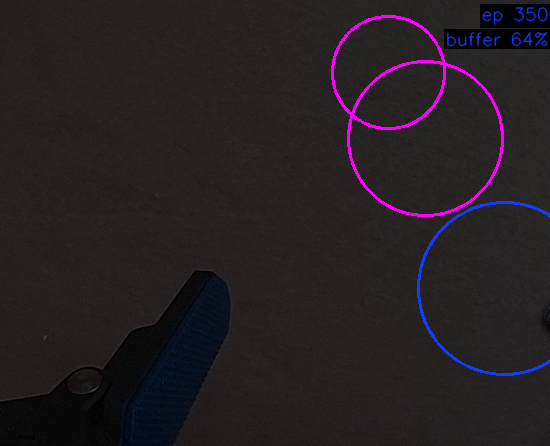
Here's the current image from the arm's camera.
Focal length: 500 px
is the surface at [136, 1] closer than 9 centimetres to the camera No
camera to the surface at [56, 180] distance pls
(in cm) About 16.7 centimetres
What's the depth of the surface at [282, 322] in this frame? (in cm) About 16.4 centimetres
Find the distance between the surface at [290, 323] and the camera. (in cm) About 16.4 centimetres
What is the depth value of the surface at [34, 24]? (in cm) About 17.9 centimetres
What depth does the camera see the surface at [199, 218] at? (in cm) About 17.0 centimetres
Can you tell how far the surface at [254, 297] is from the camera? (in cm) About 16.6 centimetres
